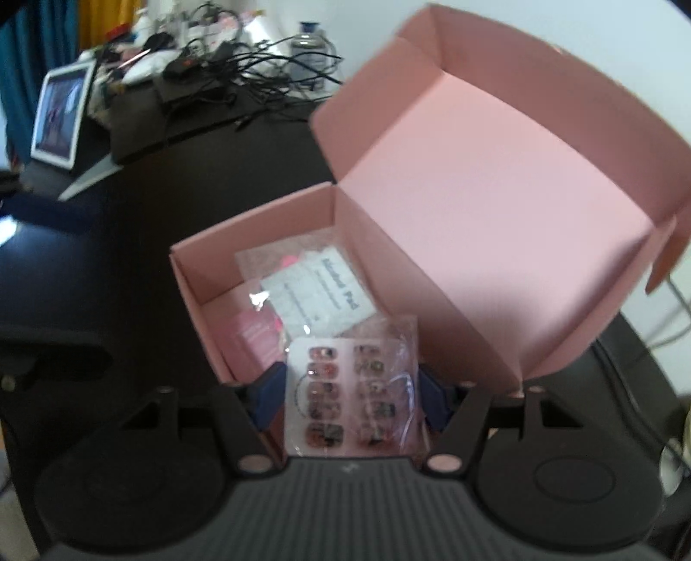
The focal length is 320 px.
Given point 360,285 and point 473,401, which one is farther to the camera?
point 360,285

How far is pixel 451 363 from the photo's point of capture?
0.583ft

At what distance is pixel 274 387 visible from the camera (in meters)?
0.115

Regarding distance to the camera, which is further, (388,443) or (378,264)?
(378,264)

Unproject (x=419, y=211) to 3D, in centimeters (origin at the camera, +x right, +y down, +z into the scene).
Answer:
(4.0, -4.7, 17.4)

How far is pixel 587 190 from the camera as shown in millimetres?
123

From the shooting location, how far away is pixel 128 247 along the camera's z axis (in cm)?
23.4

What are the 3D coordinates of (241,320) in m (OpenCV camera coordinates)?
(-0.065, 0.016, 0.184)

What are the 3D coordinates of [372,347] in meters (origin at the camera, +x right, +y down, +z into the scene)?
(0.011, 0.025, 0.147)

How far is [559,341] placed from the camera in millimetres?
127

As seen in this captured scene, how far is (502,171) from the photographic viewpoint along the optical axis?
0.490ft

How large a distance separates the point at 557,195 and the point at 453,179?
5.9 cm

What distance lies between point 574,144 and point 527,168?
0.033 meters

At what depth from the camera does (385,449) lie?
0.131m

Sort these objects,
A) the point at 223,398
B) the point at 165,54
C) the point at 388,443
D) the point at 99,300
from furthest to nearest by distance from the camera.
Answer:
the point at 165,54 > the point at 99,300 > the point at 388,443 > the point at 223,398

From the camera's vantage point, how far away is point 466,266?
15.8cm

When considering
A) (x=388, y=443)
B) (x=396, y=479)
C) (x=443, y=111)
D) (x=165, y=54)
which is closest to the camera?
(x=396, y=479)

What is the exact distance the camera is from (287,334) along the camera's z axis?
162mm

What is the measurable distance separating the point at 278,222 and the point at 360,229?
0.053 m

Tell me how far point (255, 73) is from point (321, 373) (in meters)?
0.573

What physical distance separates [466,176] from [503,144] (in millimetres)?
30

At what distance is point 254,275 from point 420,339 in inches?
4.27

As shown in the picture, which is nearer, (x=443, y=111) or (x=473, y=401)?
(x=473, y=401)
